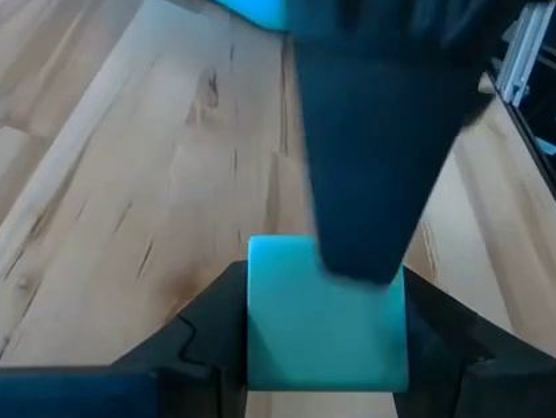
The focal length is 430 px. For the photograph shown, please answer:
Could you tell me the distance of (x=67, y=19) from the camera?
21.3 cm

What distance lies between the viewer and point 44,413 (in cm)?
3.5

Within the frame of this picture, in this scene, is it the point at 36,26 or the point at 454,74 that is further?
the point at 36,26

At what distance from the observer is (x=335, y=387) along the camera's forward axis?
80 mm

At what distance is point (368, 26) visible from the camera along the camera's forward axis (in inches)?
2.46

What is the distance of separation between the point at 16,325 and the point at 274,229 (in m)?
0.099

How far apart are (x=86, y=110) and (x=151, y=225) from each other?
0.062 m

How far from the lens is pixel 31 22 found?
0.200m

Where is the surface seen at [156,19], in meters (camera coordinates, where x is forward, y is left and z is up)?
(0.246, 0.070, 0.109)

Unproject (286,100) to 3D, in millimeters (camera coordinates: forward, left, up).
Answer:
(251, -5, 63)

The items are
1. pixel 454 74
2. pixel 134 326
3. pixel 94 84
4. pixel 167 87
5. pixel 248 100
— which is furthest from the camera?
pixel 248 100

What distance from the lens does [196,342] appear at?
65 millimetres

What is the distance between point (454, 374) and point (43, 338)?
109 millimetres

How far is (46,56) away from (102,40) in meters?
0.033

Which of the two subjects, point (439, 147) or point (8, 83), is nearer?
point (439, 147)

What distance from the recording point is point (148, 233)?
0.157m

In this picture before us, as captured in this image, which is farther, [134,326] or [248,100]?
[248,100]

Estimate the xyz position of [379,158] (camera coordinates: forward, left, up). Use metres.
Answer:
(0.066, -0.015, 0.008)

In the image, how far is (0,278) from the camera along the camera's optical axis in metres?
0.126

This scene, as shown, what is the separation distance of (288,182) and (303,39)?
0.467ft

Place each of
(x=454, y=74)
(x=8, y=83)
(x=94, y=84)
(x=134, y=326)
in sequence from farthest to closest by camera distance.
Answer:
(x=94, y=84)
(x=8, y=83)
(x=134, y=326)
(x=454, y=74)

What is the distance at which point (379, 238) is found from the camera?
68mm

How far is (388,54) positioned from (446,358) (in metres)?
0.047
